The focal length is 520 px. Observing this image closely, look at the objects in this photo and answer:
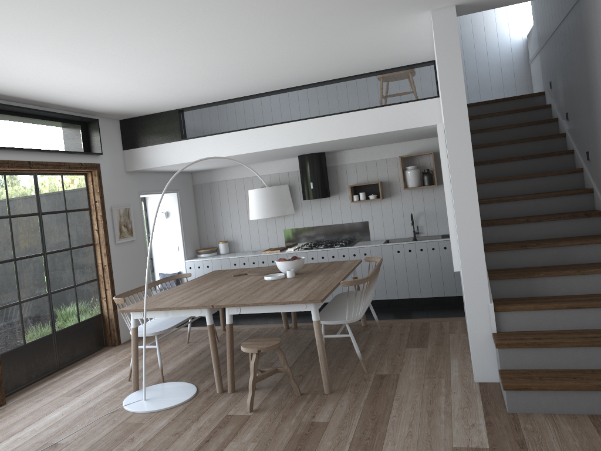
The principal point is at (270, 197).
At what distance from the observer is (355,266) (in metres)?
5.53

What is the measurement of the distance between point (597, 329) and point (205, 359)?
3.51 meters

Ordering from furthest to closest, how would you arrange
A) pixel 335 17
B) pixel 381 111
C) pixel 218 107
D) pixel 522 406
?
pixel 218 107 → pixel 381 111 → pixel 335 17 → pixel 522 406

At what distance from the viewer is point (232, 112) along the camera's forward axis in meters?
6.47

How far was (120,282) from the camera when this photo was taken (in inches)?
257

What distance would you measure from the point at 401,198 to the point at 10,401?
5509mm

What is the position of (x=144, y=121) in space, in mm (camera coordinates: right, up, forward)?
(-1652, 1000, 6790)

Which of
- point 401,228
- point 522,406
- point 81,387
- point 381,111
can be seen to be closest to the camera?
point 522,406

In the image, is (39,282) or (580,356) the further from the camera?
(39,282)

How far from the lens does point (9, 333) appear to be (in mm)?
5041

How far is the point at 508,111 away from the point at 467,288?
9.82ft

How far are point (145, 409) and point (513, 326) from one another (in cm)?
292

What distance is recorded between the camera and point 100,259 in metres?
6.35

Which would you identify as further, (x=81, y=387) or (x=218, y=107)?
(x=218, y=107)

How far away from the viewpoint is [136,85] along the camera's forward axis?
5148 mm

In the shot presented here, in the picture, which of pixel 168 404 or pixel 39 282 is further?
pixel 39 282

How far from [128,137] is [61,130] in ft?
3.31

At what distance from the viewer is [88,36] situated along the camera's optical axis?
361cm

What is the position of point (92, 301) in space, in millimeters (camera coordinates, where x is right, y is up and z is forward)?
(-2135, -1246, 6226)

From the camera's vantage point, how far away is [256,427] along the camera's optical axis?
11.9ft

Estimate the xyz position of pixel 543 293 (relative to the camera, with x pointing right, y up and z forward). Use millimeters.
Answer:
(2128, -744, 4034)

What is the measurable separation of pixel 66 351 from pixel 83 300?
1.99 feet

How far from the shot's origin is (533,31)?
6.56 m
